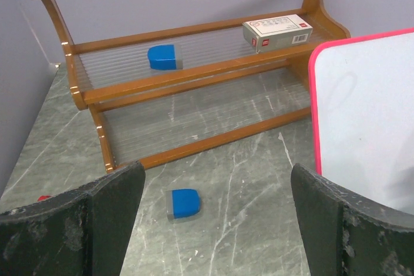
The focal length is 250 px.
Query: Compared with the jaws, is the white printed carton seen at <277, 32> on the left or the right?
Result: right
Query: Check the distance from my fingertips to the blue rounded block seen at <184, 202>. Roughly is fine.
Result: 11 inches
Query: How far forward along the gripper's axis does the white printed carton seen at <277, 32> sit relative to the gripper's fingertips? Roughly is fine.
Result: 13 inches
